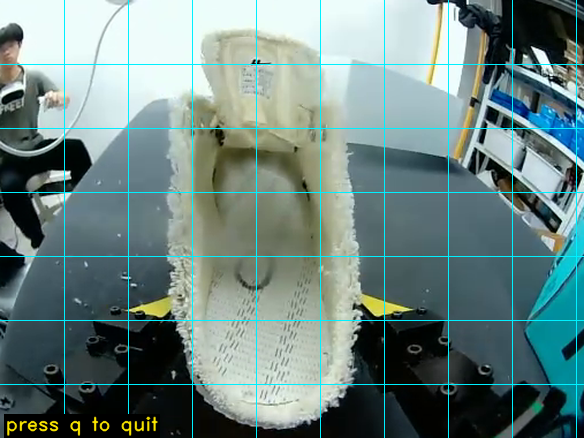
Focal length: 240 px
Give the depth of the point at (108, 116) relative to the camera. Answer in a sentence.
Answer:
It's 119.1 cm away.
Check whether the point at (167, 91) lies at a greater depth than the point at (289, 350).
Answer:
yes
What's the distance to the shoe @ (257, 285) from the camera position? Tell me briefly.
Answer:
Estimated at 12.5 cm.
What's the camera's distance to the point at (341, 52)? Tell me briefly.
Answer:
About 134.8 cm from the camera.
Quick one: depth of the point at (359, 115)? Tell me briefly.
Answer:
Around 36.3 cm.
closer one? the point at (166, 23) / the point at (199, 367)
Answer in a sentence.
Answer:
I'd say the point at (199, 367).
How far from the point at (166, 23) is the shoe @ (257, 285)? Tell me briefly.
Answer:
approx 163.5 cm
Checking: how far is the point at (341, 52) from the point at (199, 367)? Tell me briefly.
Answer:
Estimated: 177.5 cm.
